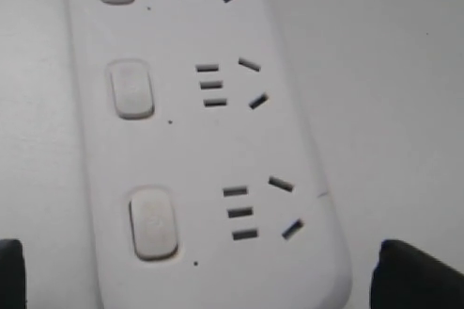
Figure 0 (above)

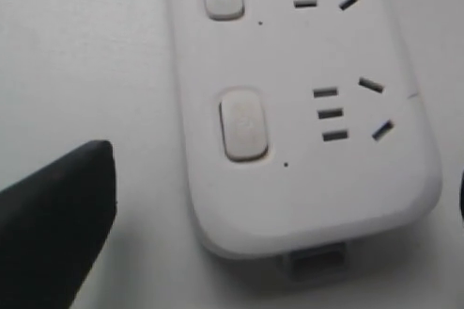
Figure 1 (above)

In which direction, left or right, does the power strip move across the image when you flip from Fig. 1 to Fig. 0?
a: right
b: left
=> b
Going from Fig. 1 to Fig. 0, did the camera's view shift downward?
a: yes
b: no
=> b
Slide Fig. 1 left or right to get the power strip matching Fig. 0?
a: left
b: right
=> a
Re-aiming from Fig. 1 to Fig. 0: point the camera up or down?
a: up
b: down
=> a
